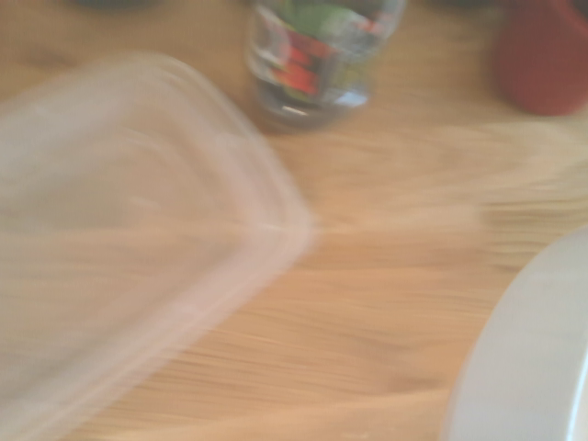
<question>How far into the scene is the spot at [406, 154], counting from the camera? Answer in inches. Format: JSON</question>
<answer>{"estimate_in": 12.3}</answer>
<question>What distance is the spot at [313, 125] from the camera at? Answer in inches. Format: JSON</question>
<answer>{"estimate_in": 11.7}</answer>
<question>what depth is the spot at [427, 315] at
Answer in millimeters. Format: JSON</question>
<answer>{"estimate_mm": 285}</answer>
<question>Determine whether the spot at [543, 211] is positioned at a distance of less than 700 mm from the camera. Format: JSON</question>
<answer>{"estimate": true}</answer>
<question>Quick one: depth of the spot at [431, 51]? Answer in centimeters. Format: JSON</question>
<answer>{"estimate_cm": 33.9}</answer>
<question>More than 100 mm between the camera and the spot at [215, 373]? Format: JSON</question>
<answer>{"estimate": true}</answer>
